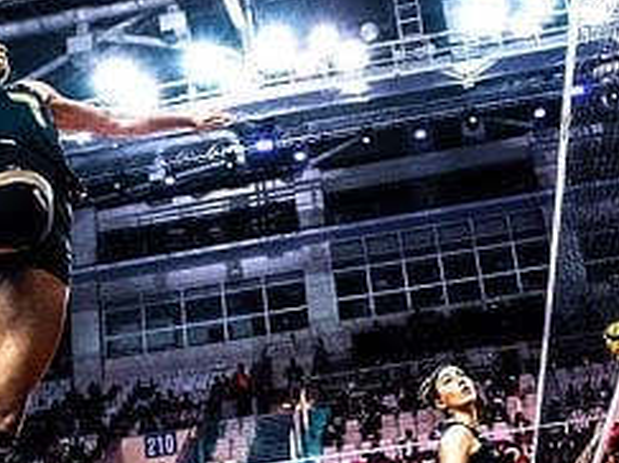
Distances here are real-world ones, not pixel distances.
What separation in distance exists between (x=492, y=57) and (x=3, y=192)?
16578 mm

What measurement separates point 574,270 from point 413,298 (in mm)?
4817

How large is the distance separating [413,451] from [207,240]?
37.6ft

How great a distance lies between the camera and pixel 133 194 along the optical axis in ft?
96.1

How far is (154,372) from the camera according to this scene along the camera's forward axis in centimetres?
3020

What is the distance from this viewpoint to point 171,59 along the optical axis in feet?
72.9

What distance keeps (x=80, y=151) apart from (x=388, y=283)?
41.0 ft

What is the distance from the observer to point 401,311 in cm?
3003

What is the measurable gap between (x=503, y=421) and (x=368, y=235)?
8.70 m

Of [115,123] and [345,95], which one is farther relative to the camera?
[345,95]

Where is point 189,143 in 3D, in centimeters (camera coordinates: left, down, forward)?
(264, -193, 2167)

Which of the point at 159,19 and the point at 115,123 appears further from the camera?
the point at 159,19

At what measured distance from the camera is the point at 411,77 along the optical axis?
1891 centimetres

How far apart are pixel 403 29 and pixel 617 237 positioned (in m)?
10.4

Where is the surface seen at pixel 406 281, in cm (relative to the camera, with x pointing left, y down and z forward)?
(-280, 146, 3030)

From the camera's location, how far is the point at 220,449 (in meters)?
25.3

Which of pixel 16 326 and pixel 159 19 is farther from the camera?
pixel 159 19

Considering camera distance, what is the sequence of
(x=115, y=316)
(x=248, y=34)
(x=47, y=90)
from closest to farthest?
(x=47, y=90)
(x=248, y=34)
(x=115, y=316)

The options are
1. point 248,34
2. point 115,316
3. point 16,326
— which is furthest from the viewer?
point 115,316

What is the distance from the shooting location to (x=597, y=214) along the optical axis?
10.7 metres

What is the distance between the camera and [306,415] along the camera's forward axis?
24.9 m

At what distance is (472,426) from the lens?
598 cm

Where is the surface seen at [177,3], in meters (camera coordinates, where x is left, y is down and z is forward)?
(2.69, -4.60, 19.90)
